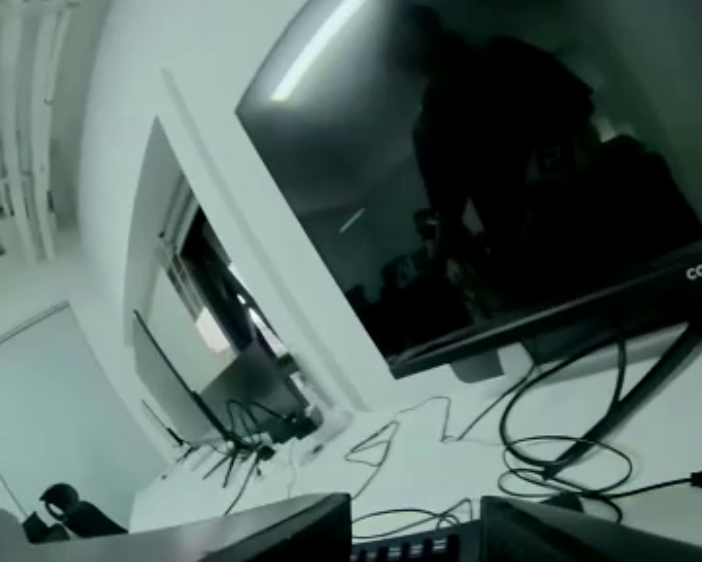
**Question:** Find which of point (362, 512) and point (325, 415) lies farther from the camera.
**Answer:** point (325, 415)

**Question:** Range to point (356, 314), in cm?
**Answer:** 32.6

**Question:** Of the two, point (193, 205) and point (522, 448), which is closest to the camera?
**Answer:** point (522, 448)

**Question:** Estimate how far point (417, 170) lies from point (325, 415) in the physical scene. Answer in cm.
**Answer:** 53.3

**Question:** Length of the straight line joining point (522, 448) and point (356, 314), in cm?
**Answer:** 22.4

**Question:** Give me the depth of point (619, 475). Answer in cm.
**Answer:** 12.4

